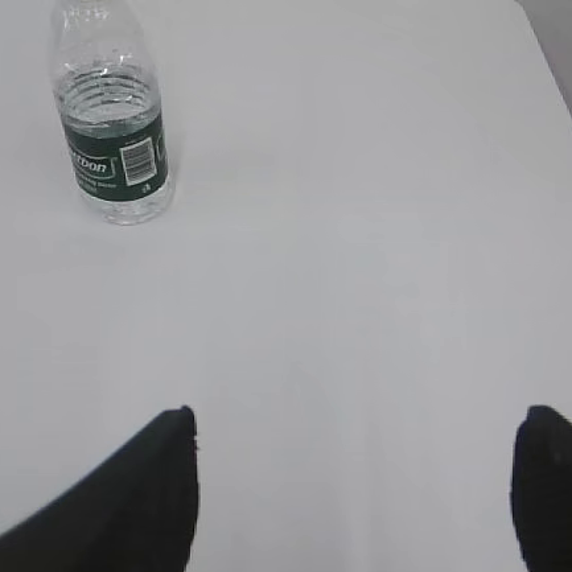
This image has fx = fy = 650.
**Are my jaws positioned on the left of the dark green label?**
no

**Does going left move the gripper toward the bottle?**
yes

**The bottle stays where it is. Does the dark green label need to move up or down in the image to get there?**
up

